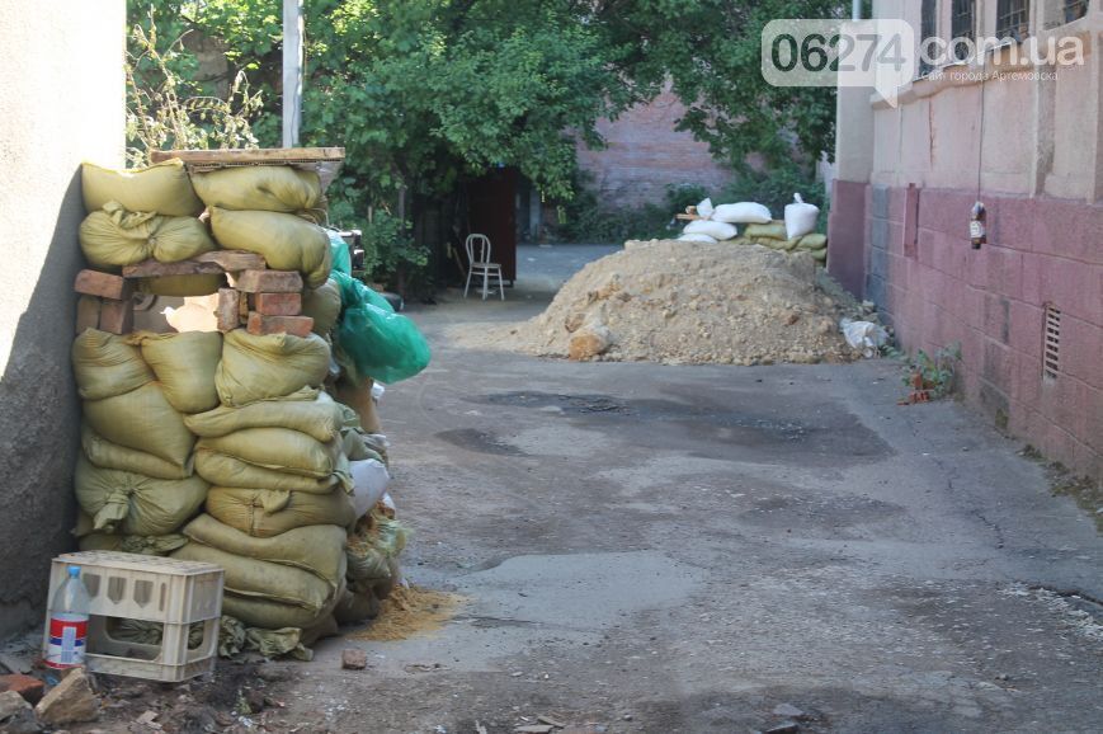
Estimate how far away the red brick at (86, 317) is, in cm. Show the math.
Edges: (83, 296), (80, 333)
Actual size ≈ 14.2 cm
Apparent size = sqrt((83 - 80)^2 + (333 - 296)^2) = 37 px
Focal length ≈ 1340 px
Distance from the camera = focal length * actual size / apparent size = 1340 * 14.2 / 37 = 514.3 cm
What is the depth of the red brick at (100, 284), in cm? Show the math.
Edges: (75, 280), (132, 290)
Actual size ≈ 22.2 cm
Apparent size = sqrt((132 - 75)^2 + (290 - 280)^2) = 58 px
Distance from the camera = focal length * actual size / apparent size = 1340 * 22.2 / 58 = 512.9 cm
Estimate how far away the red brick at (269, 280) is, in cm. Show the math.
Edges: (235, 282), (303, 281)
Actual size ≈ 25.6 cm
Apparent size = sqrt((303 - 235)^2 + (282 - 281)^2) = 68 px
Distance from the camera = focal length * actual size / apparent size = 1340 * 25.6 / 68 = 504.5 cm
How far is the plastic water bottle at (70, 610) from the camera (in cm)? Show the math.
Edges: (74, 564), (63, 669)
Actual size ≈ 35.2 cm
Apparent size = sqrt((74 - 63)^2 + (669 - 564)^2) = 106 px
Distance from the camera = focal length * actual size / apparent size = 1340 * 35.2 / 106 = 445.0 cm
